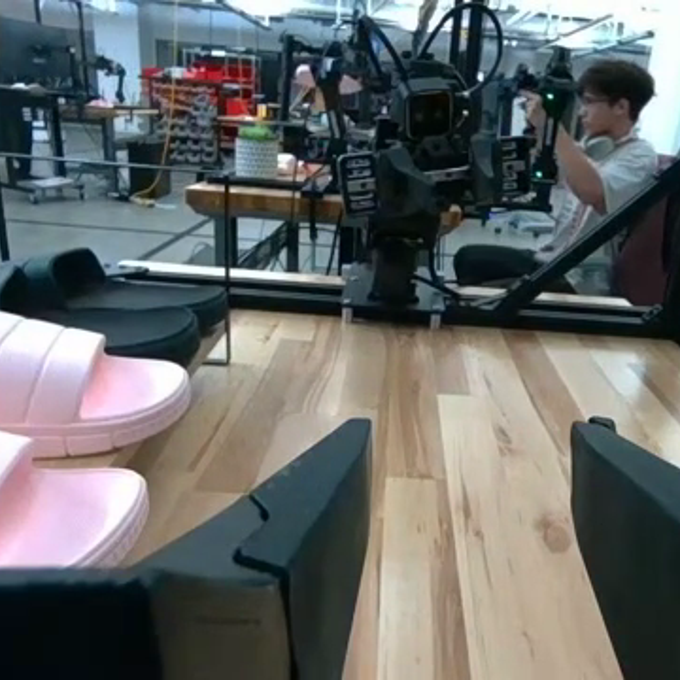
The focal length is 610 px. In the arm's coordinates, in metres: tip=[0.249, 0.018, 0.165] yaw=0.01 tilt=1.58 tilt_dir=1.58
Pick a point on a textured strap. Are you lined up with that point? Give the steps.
Textured strap: pixel (12, 374)
Spot straight below the gripper: below the picture
Error right in the picture ≈ -0.230 m
Error up in the picture ≈ 0.209 m
Picture right, in the arm's axes = (cos(yaw), sin(yaw)) = (cos(0.01), sin(0.01)) = (1.000, 0.010)
Picture up, in the arm's axes = (-sin(yaw), cos(yaw)) = (-0.010, 1.000)
Move = error right · picture right + error up · picture up = -0.230 · (1.000, 0.010) + 0.209 · (-0.010, 1.000) = (-0.232, 0.207) m
Target = tip + move = (0.249, 0.018) + (-0.232, 0.207) = (0.017, 0.225) m
Distance to move = √((-0.232)² + 0.207²) = 0.311 m
Lined up (within 0.02 m)? 0.311 ≥ 0.02, so no
